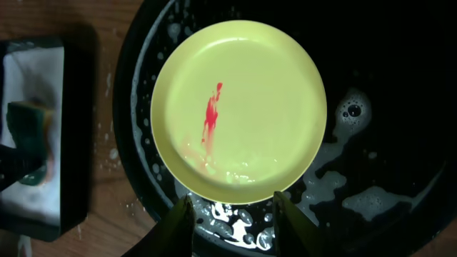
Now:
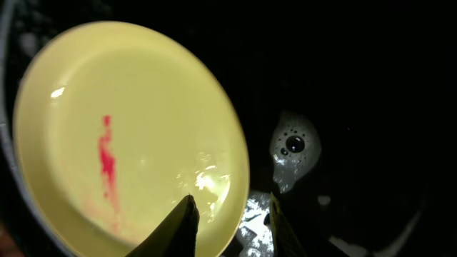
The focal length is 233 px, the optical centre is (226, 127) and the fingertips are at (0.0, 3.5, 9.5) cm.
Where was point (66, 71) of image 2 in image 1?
[200, 50]
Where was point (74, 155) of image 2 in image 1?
[186, 108]
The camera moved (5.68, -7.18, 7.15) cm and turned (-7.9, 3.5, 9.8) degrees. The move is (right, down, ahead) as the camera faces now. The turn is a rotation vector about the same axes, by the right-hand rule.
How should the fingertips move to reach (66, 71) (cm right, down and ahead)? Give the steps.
In image 1: (200, 50)
Lens distortion: small
Corrected for the turn = (200, 50) rotated by (7.9, -3.5, -9.8) degrees = (167, 19)
Disparity in x = 167 − 66 = 101 px
Pixels from centre = 167 − 226 = -59 px
Depth = (focal length × move right − pixels from centre × move ahead) / disparity = (233 × 5.68 − (-59) × 7.15) / 101 = (1323.44 − (-421.85)) / 101 = 1745.29 / 101 = 17.3 cm
Right of the camera ≈ -12.1 cm
Down from the camera ≈ -4.2 cm
From the fingertips = (right, down, depth) − fingertips = (-12.1, -4.2, 17.3) − (0.0, 3.5, 9.5) = (-12.1, -7.7, 7.8) cm
Between the fingers? no
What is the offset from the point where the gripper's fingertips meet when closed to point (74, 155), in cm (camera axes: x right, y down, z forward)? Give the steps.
In image 1: (186, 108)
Lens distortion: small
Corrected for the turn = (186, 108) rotated by (7.9, -3.5, -9.8) degrees = (165, 83)
Disparity in x = 165 − 74 = 91 px
Pixels from centre = 165 − 226 = -61 px
Depth = (focal length × move right − pixels from centre × move ahead) / disparity = (233 × 5.68 − (-61) × 7.15) / 91 = (1323.44 − (-436.15)) / 91 = 1759.59 / 91 = 19.3 cm
Right of the camera = (x − centre x) × depth / focal length = (74 − 226) × 19.3 / 233 = -12.6 cm
Down from the camera = (y − centre y) × depth / focal length = (155 − 127) × 19.3 / 233 = 2.3 cm
From the fingertips = (right, down, depth) − fingertips = (-12.6, 2.3, 19.3) − (0.0, 3.5, 9.5) = (-12.6, -1.2, 9.8) cm
Between the fingers? no
